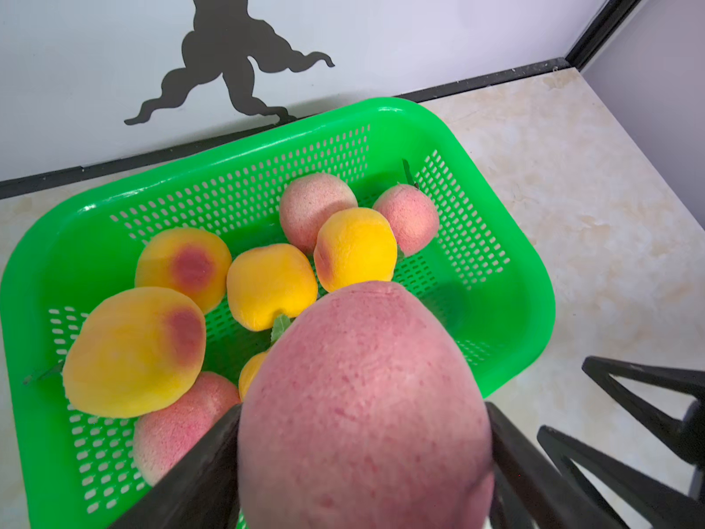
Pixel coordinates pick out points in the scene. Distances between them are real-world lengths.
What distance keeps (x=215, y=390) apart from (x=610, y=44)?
30.78 inches

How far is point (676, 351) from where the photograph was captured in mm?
344

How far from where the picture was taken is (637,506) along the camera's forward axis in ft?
0.491

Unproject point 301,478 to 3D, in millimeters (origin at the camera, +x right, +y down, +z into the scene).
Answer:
(-11, 42, 64)

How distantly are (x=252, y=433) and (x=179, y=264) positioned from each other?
19.5 centimetres

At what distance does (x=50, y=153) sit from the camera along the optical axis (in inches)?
12.86

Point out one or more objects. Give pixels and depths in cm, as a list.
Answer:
- green perforated basket (537,293): 25.6 cm

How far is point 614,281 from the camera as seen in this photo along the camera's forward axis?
0.366 metres

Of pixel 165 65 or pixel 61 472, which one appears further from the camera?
pixel 165 65

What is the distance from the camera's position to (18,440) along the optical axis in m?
0.172

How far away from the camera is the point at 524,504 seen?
63 mm

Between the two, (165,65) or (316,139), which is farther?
(165,65)

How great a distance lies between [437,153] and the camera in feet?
0.981

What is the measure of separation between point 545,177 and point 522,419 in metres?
0.295

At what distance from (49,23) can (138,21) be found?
0.212ft

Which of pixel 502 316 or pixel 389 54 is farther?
pixel 389 54

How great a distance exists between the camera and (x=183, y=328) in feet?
0.626

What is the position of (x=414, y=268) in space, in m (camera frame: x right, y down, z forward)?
(0.071, 0.004, 0.336)
